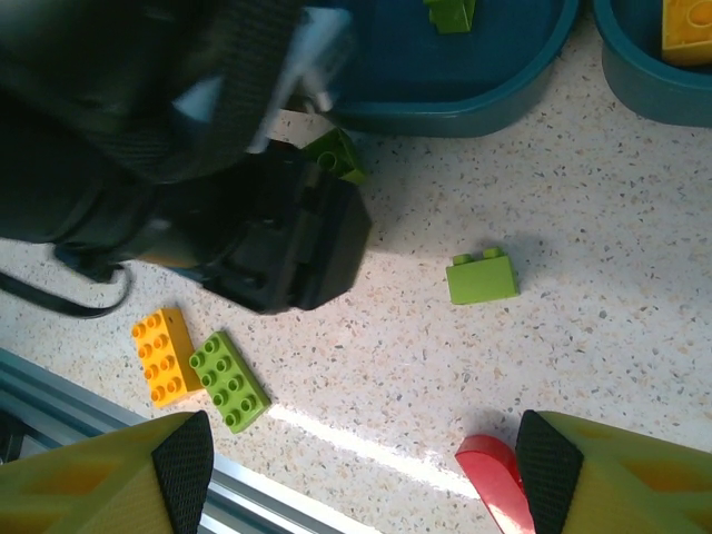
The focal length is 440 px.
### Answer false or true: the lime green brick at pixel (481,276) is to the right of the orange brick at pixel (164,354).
true

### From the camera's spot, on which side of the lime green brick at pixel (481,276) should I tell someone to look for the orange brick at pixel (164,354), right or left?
left

